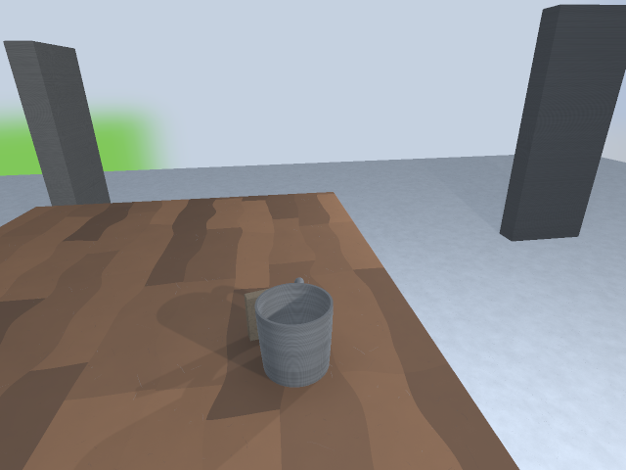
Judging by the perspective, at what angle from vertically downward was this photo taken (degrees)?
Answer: 67 degrees
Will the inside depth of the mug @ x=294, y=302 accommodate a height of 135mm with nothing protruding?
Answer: no
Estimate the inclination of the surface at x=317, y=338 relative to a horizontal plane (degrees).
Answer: 88 degrees
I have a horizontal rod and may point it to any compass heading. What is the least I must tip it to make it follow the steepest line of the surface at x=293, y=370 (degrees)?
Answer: 86 degrees
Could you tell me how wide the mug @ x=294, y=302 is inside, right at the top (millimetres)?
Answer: 66mm
